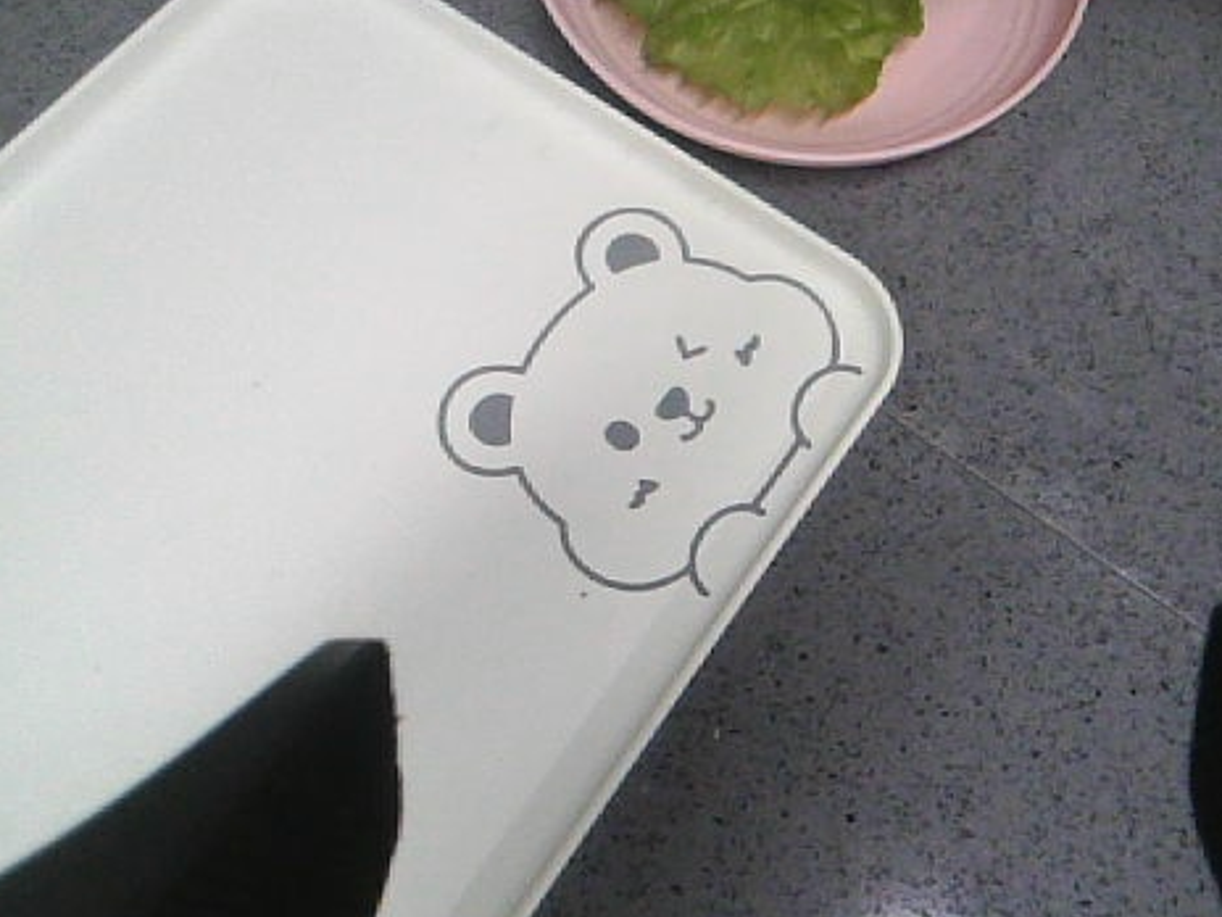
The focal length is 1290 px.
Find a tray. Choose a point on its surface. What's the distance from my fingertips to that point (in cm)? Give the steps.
Where the fingertips would meet: at (787, 704), depth ≈ 12.0 cm
Tray: at (372, 341), depth ≈ 40.1 cm
Forward = object depth − fingertip depth = 40.1 − 12.0 = 28.1 cm
Right of the fingertips ≈ -12.7 cm
Down from the fingertips ≈ -4.2 cm
Total distance = √(forward² + right² + down²) = √(28.1² + (-12.7)² + (-4.2)²) = 31.1 cm
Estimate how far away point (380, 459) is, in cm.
38.7
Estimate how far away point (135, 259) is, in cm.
40.3
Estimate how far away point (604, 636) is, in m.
0.371
